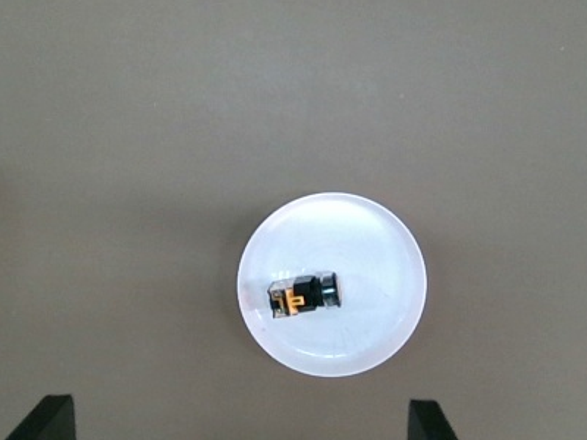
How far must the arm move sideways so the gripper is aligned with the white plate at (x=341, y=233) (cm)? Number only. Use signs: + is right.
+7.2

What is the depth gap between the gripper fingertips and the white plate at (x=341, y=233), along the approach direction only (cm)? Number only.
40.2

